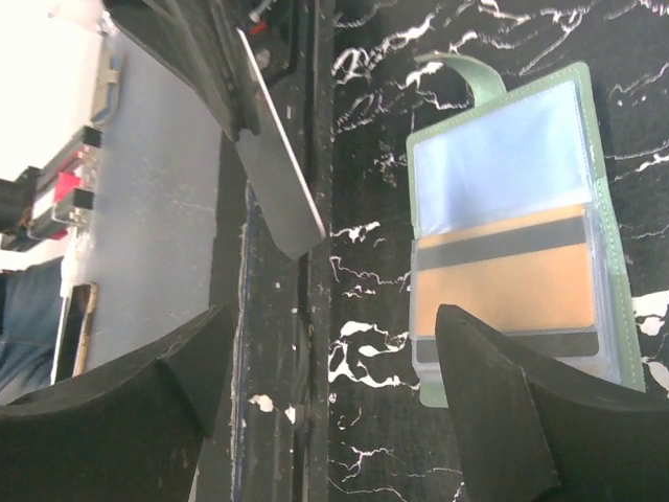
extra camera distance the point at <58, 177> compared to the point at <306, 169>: 18.1 inches
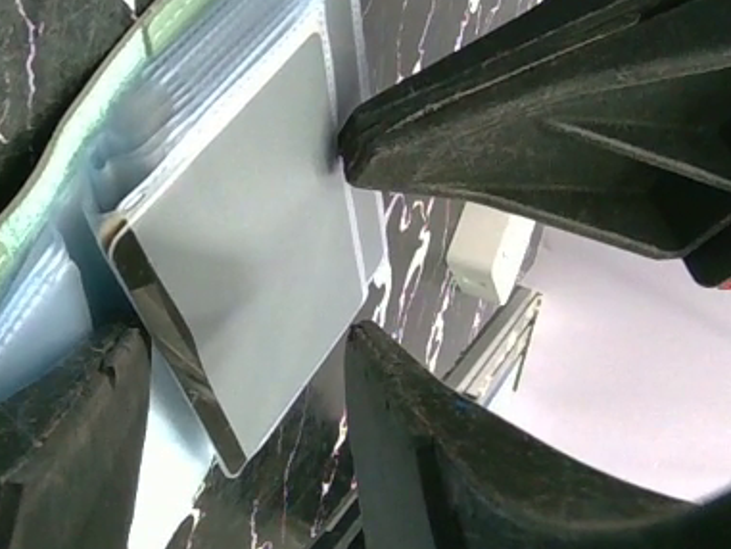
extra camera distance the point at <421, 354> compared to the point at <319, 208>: 9.0 inches
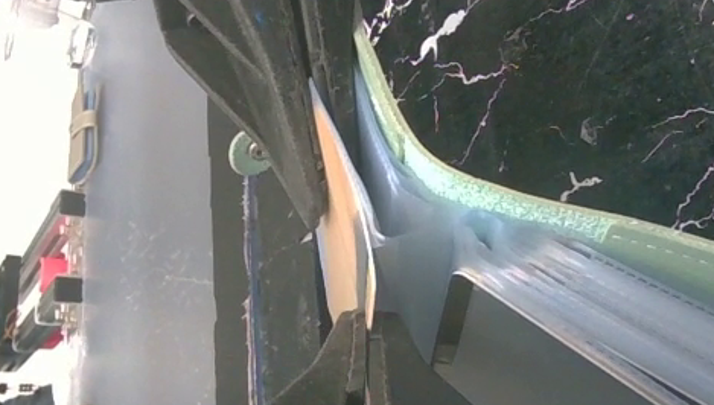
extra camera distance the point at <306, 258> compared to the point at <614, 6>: 5.6 inches
